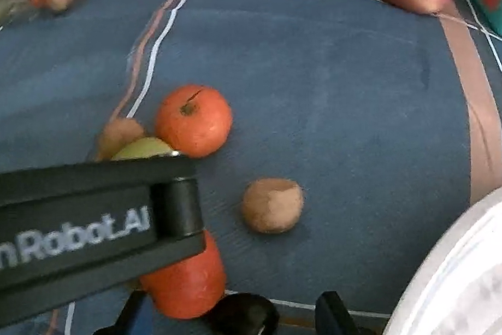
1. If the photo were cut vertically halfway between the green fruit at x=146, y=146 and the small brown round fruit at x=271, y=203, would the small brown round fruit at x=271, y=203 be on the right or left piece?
Right
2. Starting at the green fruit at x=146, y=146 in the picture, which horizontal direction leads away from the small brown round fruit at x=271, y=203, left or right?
Left
